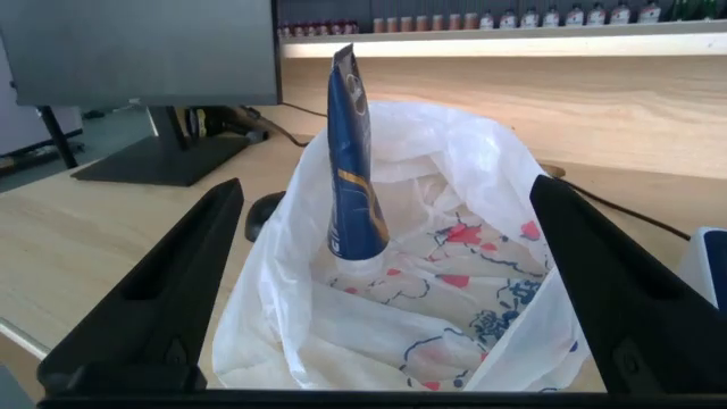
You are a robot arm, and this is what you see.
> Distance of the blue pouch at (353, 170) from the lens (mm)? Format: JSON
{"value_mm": 283}
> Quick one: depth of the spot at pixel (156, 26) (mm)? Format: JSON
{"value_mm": 548}
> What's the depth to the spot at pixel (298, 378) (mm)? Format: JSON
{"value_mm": 239}
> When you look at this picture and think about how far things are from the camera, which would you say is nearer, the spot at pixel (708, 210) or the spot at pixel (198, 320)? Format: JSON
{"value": "spot at pixel (198, 320)"}
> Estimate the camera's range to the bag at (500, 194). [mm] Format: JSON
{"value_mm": 383}
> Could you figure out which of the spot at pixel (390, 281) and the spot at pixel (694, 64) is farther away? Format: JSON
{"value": "spot at pixel (694, 64)"}
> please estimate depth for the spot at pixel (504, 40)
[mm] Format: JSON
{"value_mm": 416}
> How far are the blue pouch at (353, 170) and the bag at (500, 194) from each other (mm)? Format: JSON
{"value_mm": 180}
